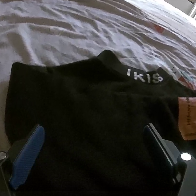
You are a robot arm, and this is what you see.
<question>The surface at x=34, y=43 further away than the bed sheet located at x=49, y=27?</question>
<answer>No</answer>
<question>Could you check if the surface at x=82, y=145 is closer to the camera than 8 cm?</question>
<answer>No</answer>
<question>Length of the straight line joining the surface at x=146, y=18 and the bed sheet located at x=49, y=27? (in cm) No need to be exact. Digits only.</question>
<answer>38</answer>
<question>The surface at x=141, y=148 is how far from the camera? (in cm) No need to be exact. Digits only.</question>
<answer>16</answer>
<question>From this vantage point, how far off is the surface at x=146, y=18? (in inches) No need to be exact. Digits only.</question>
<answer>19</answer>
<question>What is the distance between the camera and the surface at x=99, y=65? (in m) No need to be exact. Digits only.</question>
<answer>0.23</answer>
